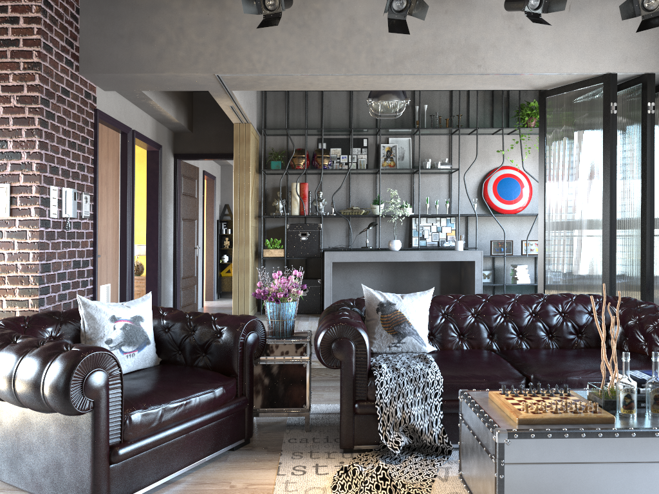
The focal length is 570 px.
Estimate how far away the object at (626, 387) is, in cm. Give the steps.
Edges: (626, 351), (626, 416)
True span ≈ 29.1 cm
Span in the image = 416 − 351 = 65 px
Distance from the camera = focal length × true span / span in the image = 570 × 29.1 / 65 = 255.2 cm
